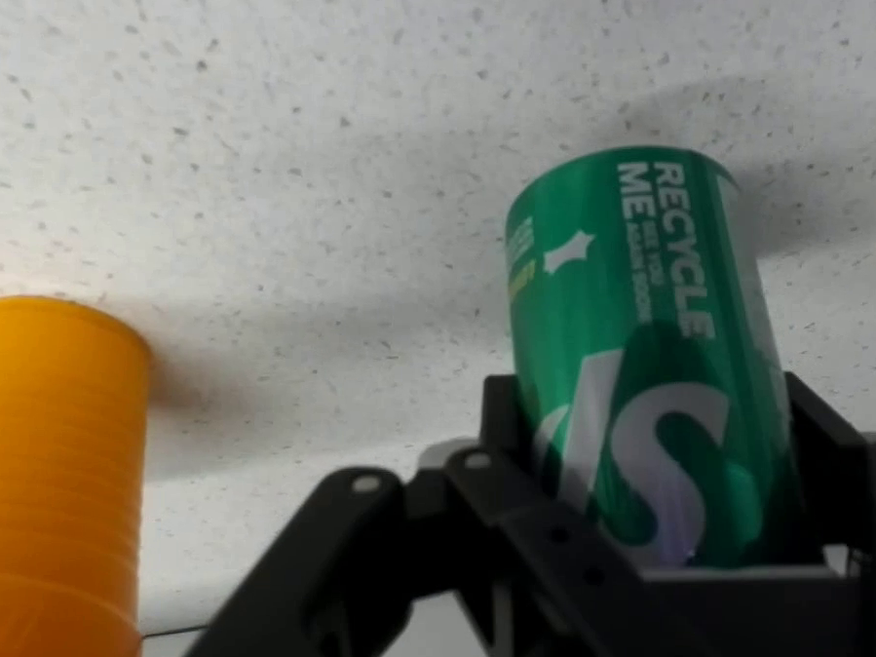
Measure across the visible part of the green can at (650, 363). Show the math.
True size ≈ 5.2 cm
Edge pixels: (520, 388), (774, 341)
Size in the image = √((774 - 520)² + (388 - 341)²) = 258 px
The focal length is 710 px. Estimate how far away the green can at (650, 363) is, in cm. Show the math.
Depth = focal length × true size / size in the image = 710 × 5.2 / 258 = 14.3 cm
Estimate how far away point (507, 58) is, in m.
0.167
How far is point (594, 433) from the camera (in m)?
0.129
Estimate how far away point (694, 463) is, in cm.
12.3
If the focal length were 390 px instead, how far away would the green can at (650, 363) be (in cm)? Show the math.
Depth = focal length × true size / size in the image = 390 × 5.2 / 258 = 7.9 cm
